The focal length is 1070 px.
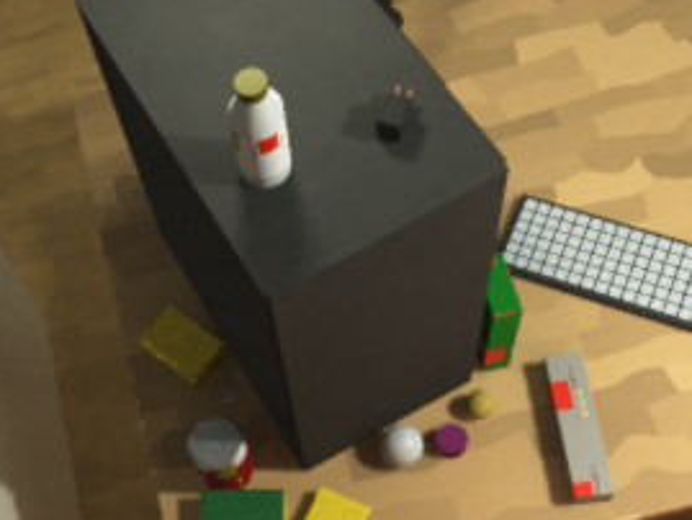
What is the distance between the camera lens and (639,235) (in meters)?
1.601

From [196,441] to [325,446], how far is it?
0.568ft

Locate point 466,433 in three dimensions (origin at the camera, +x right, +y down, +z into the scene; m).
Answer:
(0.161, 0.233, 1.451)

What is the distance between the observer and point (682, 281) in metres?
1.562

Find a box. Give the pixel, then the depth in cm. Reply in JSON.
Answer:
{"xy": [500, 317], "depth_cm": 138.0}

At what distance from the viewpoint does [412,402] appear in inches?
57.52

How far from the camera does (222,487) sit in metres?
1.417

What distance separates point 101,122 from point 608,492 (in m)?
0.977

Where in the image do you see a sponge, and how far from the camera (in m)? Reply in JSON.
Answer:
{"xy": [243, 518], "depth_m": 1.390}

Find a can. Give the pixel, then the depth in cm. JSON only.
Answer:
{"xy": [222, 454], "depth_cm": 135.8}

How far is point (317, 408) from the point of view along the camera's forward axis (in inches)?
50.96

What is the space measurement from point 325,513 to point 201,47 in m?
0.621

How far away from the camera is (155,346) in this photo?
4.995 ft

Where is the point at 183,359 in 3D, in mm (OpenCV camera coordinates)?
(-230, 140, 1511)

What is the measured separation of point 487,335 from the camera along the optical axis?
4.711 ft

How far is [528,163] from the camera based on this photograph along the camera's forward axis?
169.1cm
